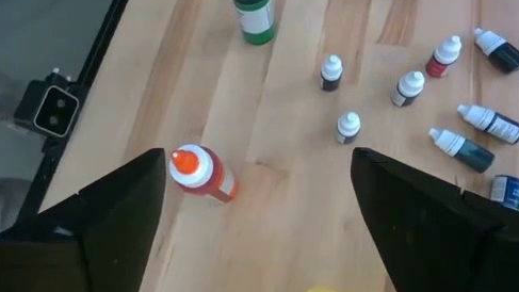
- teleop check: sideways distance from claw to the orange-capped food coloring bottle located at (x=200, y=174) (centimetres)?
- Something like 3.2 cm to the left.
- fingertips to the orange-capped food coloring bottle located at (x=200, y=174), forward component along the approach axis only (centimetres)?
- Approx. 10.0 cm.
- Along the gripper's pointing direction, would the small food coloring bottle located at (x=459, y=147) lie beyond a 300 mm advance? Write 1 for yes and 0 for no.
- 0
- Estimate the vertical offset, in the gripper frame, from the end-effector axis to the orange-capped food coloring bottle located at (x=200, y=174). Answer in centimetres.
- It's 6.4 cm down in the gripper's frame.
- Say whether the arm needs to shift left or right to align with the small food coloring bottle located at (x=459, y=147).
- Right, as far as I can tell.
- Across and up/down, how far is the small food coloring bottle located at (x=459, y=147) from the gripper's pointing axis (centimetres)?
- Shift 17.0 cm to the right and 7.1 cm down.
